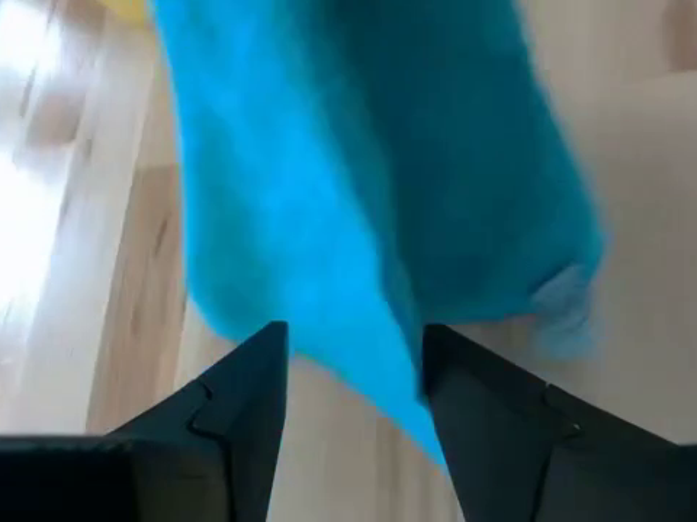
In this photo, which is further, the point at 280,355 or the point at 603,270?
the point at 603,270

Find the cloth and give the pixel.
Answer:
[362,174]

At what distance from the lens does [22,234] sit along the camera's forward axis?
23.7 cm

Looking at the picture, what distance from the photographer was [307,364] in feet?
0.618

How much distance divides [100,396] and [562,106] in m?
0.233

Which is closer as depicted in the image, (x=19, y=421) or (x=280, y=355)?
(x=280, y=355)

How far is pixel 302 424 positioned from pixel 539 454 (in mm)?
132

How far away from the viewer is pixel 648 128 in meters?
0.187

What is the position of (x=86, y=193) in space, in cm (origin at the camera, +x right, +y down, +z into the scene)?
(-13.6, -3.5, 23.5)

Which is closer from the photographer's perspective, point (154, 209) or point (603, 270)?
point (603, 270)

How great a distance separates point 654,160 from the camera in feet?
0.601

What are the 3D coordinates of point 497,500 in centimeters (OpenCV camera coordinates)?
(2.3, 3.8, 7.4)

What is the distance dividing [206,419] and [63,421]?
188 mm

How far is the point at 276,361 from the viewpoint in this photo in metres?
0.084

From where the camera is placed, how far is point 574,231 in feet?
0.588

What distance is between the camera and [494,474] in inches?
2.95

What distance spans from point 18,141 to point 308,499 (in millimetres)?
247

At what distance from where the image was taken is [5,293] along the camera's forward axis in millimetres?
229
